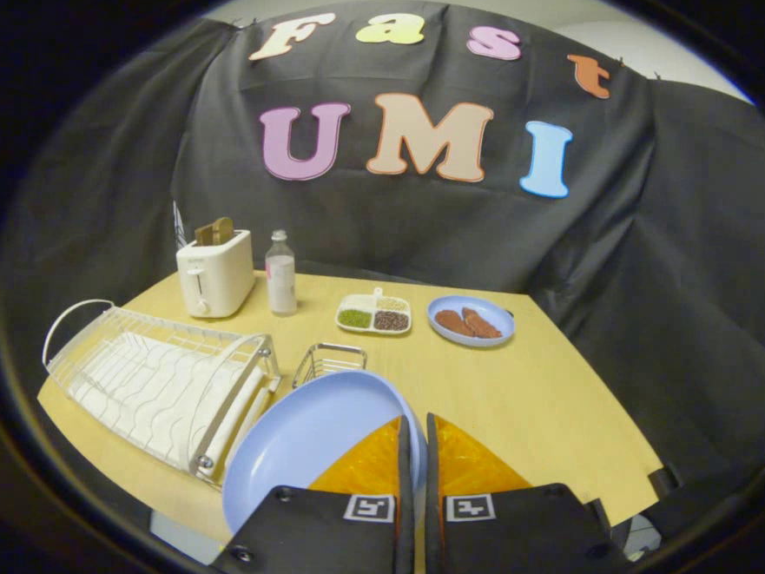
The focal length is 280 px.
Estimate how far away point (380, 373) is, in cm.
46.1
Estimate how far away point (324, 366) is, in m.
0.454
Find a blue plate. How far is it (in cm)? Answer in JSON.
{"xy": [491, 312], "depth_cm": 67.7}
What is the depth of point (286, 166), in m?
0.708
